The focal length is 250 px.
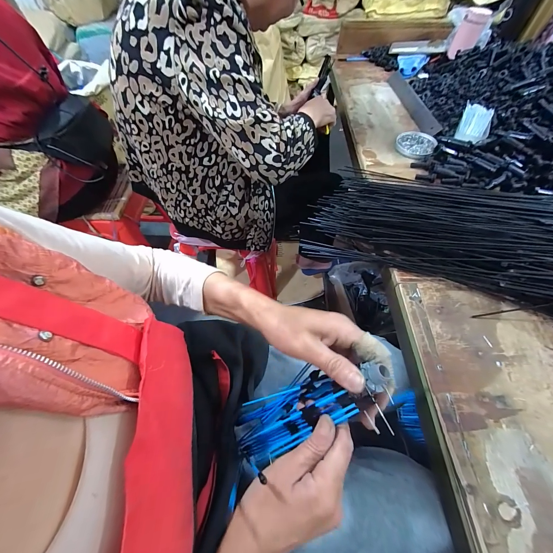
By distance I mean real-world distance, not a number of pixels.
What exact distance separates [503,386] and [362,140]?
0.559m

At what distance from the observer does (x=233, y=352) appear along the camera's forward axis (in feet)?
1.422

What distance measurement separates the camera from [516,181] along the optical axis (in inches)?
20.00

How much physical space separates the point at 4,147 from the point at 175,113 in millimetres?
479

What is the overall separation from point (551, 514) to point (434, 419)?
0.126 m

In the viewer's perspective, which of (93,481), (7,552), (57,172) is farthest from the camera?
(57,172)

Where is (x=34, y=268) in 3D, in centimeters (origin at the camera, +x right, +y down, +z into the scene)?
(-16.7, -0.5, 17.5)

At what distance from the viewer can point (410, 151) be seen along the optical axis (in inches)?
22.85

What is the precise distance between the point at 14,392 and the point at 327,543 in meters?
0.367

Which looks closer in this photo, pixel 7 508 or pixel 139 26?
pixel 7 508

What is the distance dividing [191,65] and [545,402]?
0.718 meters

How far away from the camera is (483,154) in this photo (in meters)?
0.525

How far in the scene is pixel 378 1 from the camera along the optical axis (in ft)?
4.519

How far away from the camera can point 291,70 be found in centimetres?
179.5

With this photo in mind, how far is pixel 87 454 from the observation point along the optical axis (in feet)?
0.560

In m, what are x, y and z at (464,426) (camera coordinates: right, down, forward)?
(0.227, 0.181, 0.306)

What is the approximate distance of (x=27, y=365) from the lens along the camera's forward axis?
0.454 feet

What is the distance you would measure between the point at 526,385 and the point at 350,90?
79.7cm

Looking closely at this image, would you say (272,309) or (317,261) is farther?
(317,261)

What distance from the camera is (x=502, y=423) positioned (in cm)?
30.7

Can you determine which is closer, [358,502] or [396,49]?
[358,502]

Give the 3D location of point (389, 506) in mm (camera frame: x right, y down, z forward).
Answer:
(138, 281, 309)

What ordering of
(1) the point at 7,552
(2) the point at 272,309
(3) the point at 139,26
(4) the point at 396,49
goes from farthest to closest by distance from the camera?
(4) the point at 396,49 → (3) the point at 139,26 → (2) the point at 272,309 → (1) the point at 7,552
